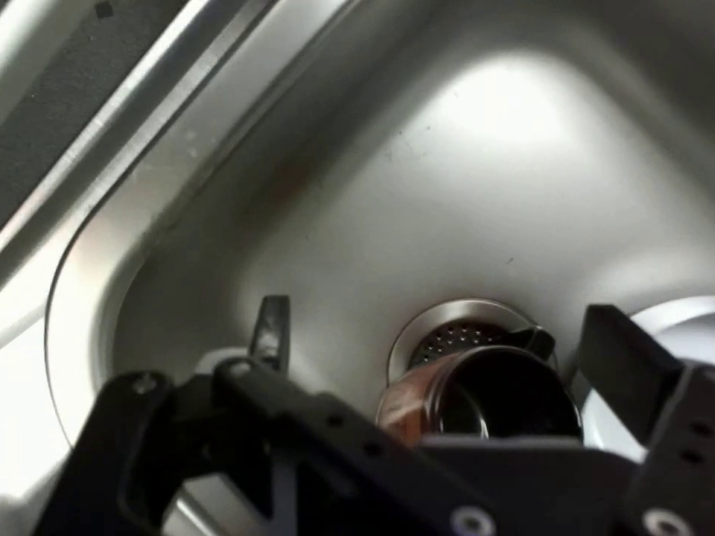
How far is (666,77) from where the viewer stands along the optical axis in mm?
332

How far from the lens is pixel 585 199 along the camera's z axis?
370mm

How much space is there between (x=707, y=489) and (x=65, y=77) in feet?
4.303

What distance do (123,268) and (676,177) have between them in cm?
33.2

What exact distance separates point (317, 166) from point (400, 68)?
82mm

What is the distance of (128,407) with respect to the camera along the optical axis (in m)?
0.100

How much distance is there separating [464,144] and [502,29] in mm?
72

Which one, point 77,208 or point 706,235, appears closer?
point 77,208

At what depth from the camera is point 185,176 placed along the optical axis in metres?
0.233

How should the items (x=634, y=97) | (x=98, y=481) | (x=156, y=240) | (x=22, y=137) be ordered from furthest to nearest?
(x=22, y=137) → (x=634, y=97) → (x=156, y=240) → (x=98, y=481)

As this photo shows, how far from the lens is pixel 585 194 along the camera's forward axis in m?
0.369

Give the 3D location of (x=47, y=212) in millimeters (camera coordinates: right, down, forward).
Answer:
(-145, -26, 246)

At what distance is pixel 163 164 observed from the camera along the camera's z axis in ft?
0.759

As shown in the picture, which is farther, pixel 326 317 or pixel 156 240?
pixel 326 317

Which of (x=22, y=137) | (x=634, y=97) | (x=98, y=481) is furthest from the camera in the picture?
(x=22, y=137)

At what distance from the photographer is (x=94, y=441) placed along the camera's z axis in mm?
90

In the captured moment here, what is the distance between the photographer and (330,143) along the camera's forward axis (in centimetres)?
36.5

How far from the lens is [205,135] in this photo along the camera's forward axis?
0.229m

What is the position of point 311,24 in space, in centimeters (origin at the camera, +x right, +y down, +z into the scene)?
(-1.9, -9.8, 21.9)

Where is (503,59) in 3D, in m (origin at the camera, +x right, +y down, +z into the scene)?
(0.091, -0.131, 0.352)

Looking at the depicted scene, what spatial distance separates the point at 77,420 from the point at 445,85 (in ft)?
0.948

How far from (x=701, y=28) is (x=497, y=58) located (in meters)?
0.106
